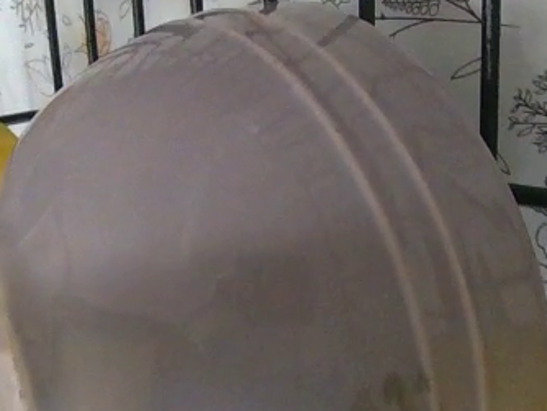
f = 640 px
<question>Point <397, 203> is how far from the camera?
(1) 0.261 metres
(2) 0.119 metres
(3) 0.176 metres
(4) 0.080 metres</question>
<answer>(4) 0.080 metres</answer>
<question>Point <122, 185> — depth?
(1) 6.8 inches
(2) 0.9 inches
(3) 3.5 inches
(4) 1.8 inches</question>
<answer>(3) 3.5 inches</answer>
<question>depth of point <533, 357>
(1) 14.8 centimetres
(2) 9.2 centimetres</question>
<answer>(2) 9.2 centimetres</answer>
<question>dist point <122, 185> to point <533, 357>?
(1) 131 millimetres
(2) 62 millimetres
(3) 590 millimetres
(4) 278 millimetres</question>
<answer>(2) 62 millimetres</answer>
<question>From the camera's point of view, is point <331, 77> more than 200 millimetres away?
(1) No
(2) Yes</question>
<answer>(1) No</answer>
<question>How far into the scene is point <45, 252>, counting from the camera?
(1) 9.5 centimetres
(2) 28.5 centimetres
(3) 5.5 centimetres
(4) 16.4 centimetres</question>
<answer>(1) 9.5 centimetres</answer>
